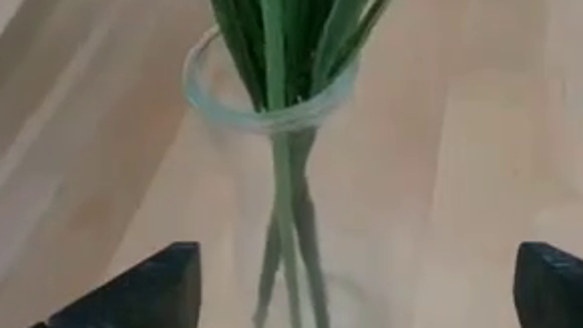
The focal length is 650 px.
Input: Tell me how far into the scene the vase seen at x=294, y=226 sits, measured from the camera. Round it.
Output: Approx. 0.19 metres
